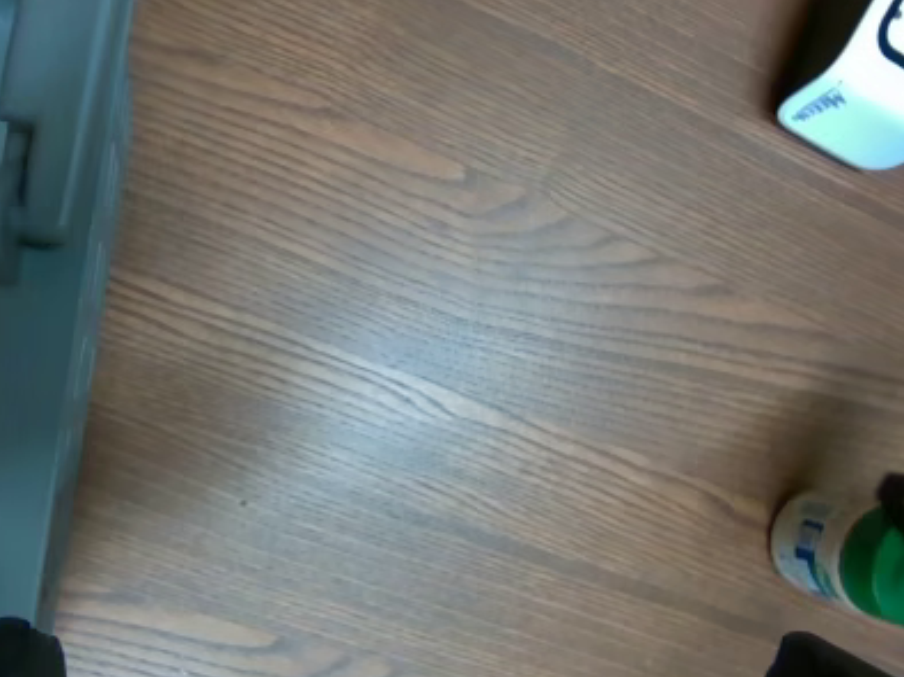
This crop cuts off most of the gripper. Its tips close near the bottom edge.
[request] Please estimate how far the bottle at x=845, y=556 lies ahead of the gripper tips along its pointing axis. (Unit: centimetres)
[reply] Approx. 26.8 cm.
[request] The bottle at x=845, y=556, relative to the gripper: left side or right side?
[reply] Confirmed: right.
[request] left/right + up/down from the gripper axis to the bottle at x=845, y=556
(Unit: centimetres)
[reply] It's 24.8 cm right and 19.1 cm down in the gripper's frame.
